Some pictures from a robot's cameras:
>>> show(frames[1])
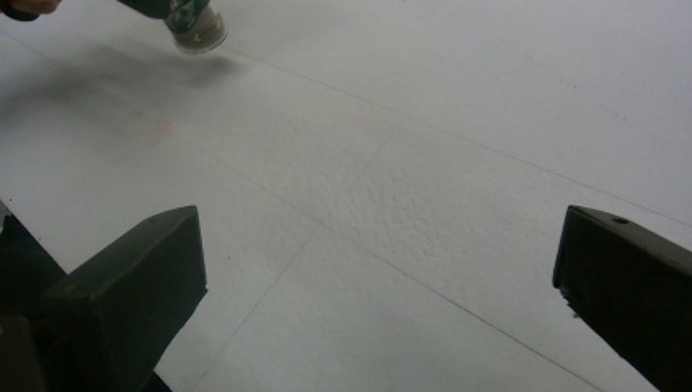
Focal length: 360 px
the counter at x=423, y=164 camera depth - 8 in
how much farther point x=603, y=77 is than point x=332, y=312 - 2 in
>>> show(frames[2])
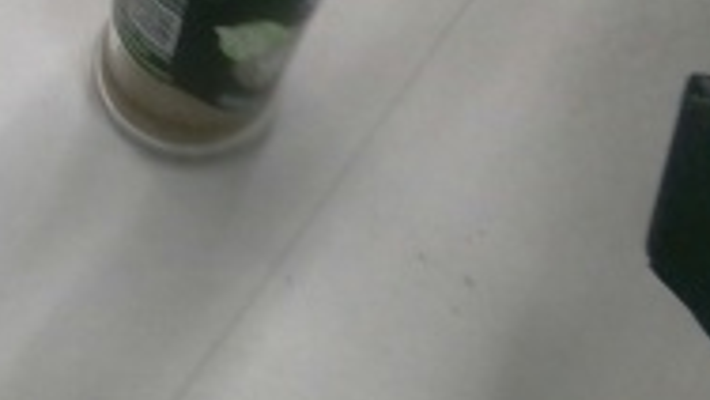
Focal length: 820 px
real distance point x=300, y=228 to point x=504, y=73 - 3 in
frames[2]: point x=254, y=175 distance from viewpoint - 7 in
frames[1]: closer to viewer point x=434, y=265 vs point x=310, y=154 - point x=434, y=265
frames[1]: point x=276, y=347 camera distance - 7 in
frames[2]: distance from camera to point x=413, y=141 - 8 in
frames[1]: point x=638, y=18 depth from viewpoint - 10 in
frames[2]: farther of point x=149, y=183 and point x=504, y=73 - point x=504, y=73
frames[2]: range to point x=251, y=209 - 7 in
